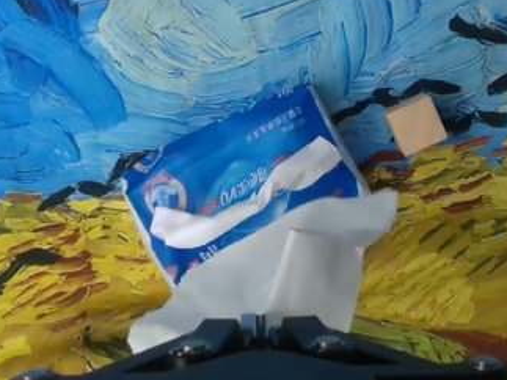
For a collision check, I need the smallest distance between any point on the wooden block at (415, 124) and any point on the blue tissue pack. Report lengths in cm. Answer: ~3.1 centimeters
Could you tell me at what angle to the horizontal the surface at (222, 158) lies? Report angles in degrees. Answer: ~28°
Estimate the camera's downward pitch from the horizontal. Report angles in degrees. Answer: ~78°
